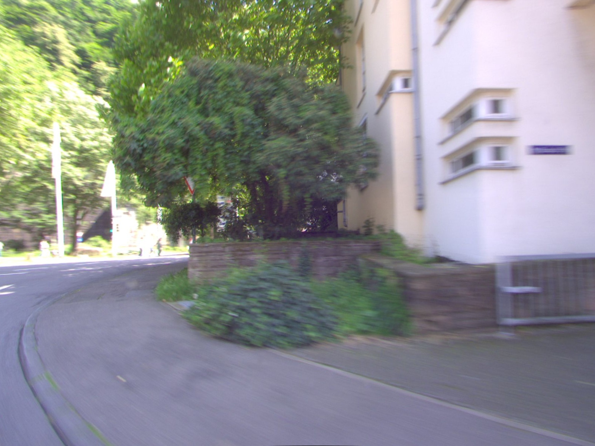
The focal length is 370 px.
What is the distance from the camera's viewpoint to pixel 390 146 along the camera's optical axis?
8447 millimetres

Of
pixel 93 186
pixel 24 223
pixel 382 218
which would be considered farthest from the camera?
pixel 24 223

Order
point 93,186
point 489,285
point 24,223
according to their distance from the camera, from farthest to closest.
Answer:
point 24,223 → point 93,186 → point 489,285

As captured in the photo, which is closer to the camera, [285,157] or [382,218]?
[285,157]

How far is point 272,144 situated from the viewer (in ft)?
24.1

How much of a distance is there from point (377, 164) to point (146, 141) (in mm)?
4766

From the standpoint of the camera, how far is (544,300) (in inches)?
181

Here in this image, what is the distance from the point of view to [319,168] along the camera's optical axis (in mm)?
7174

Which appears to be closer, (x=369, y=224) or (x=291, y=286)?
(x=291, y=286)

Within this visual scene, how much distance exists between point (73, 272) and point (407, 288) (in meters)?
13.4

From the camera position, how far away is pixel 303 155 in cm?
701

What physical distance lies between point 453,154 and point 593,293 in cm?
322

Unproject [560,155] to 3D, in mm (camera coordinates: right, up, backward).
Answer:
(4257, 1049, -5735)

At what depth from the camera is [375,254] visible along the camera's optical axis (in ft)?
25.0

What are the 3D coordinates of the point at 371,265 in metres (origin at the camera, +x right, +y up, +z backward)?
(1.35, -0.75, -6.59)

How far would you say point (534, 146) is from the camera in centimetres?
575

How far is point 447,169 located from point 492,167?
1.41 m

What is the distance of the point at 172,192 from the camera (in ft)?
25.5

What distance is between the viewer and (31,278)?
12.2 meters

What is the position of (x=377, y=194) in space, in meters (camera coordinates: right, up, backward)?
(2.16, 0.74, -9.74)

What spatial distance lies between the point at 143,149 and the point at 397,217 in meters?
5.58

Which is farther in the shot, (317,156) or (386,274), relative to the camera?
(317,156)

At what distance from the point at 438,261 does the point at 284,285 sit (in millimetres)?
4021
